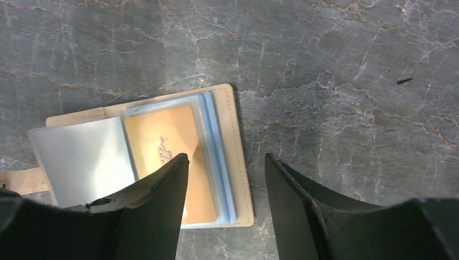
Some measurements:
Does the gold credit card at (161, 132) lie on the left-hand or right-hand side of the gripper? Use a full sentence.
The gold credit card at (161, 132) is positioned to the gripper's left.
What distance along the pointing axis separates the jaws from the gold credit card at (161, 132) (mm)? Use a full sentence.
The gripper's remaining advance to be level with the gold credit card at (161, 132) is 23 mm.
